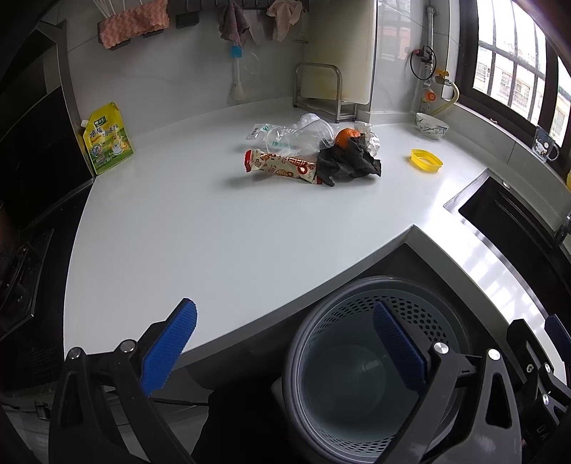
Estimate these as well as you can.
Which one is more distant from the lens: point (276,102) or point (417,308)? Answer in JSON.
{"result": "point (276,102)"}
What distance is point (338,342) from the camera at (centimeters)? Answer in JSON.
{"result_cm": 43.0}
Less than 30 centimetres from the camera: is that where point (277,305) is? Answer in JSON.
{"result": true}
